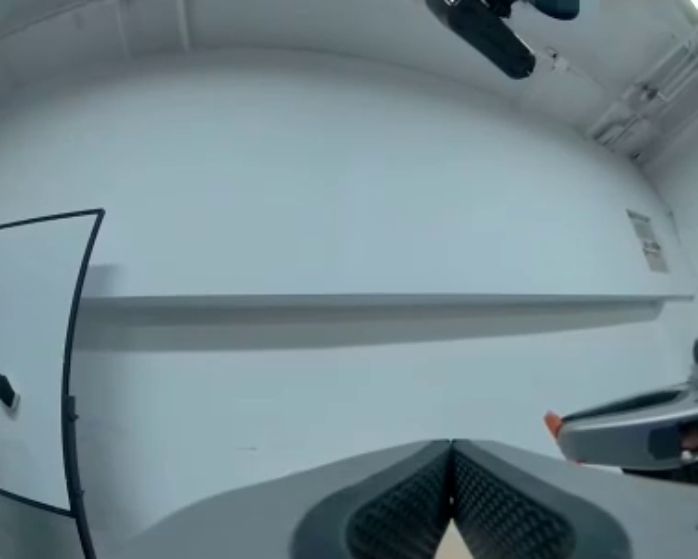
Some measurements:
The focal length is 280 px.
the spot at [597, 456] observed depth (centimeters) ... 10.3
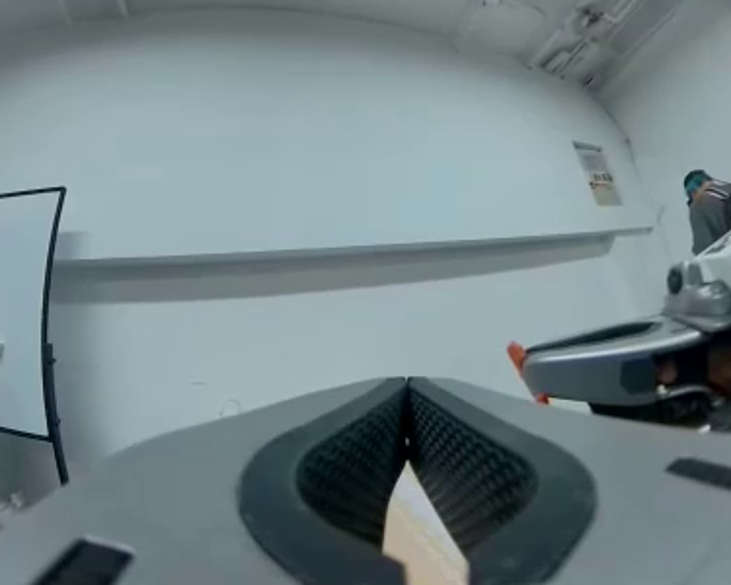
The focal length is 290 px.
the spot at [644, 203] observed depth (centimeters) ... 174.5
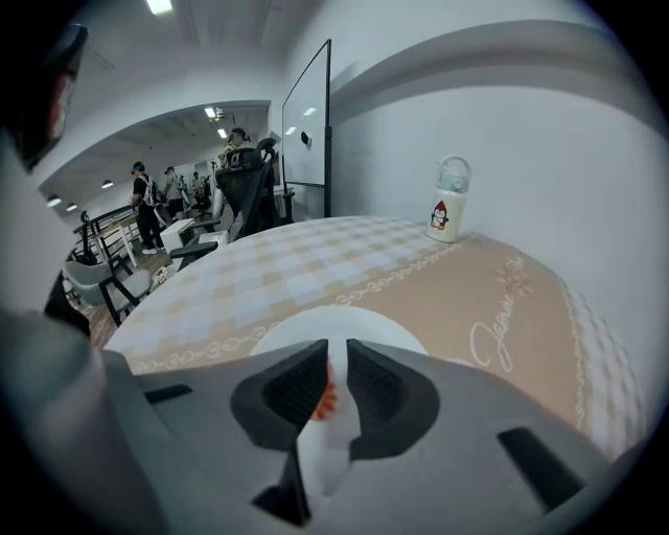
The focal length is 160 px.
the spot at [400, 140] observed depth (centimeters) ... 67.0
